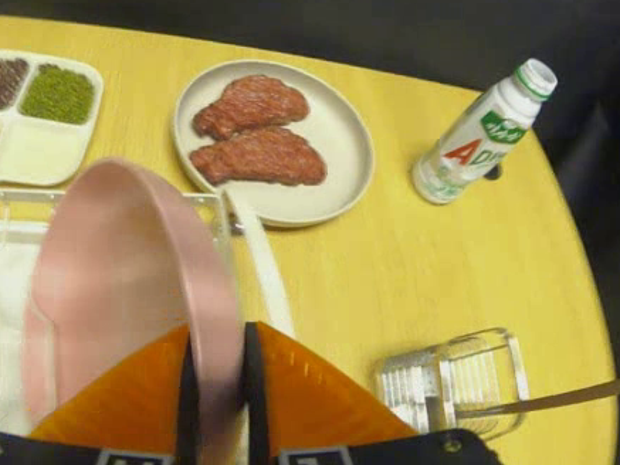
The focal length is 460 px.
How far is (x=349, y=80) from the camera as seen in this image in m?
0.553

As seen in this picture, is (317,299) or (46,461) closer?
(46,461)

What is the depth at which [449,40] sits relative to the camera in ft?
1.919

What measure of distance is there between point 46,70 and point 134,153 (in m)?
0.146

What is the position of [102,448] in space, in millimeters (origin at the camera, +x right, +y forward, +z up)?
(-39, 80, -54)

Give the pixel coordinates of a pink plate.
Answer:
(121, 284)

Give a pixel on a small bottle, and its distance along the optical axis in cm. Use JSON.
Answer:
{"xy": [485, 131], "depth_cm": 38.8}

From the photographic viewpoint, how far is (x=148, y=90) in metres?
0.428

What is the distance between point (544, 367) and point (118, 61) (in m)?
0.589

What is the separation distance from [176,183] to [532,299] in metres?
0.397

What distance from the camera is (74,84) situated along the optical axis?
38.6 cm

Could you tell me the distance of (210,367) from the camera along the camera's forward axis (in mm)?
118

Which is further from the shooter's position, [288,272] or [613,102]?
[613,102]

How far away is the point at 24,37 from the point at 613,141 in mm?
994

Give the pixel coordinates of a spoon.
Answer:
(561, 397)

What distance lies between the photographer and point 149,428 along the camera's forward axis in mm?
90

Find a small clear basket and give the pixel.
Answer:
(457, 380)

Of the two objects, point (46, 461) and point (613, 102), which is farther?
point (613, 102)

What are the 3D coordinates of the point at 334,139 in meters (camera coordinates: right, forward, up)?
(0.026, 0.473, 0.109)

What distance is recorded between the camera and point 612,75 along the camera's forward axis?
0.692 meters

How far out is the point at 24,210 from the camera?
0.316 meters
